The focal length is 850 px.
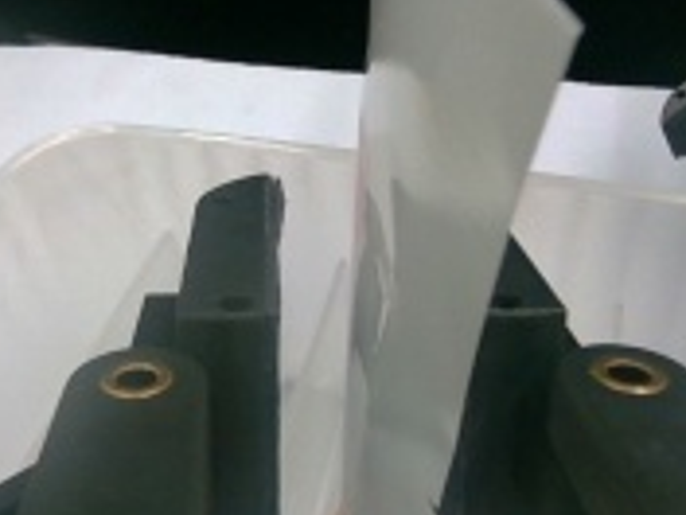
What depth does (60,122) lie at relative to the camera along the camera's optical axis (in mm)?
415

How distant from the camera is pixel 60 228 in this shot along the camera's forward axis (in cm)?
25.1

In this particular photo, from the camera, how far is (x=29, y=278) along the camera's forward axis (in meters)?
0.244

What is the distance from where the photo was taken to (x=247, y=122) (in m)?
0.405

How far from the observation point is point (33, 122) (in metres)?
0.416

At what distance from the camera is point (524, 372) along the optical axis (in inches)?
3.42

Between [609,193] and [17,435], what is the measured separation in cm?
18.1

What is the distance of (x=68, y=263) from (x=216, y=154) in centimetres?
5.9

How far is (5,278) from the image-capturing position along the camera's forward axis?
23.5 centimetres

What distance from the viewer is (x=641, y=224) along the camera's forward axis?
0.797 ft

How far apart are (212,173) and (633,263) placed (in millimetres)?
125

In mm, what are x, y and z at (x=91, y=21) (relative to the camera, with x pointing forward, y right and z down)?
(1147, -348, -324)

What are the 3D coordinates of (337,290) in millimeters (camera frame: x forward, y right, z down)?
(247, -2, 10)

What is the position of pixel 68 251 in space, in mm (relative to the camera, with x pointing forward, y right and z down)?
(256, -85, -2)

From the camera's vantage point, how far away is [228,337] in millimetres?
82
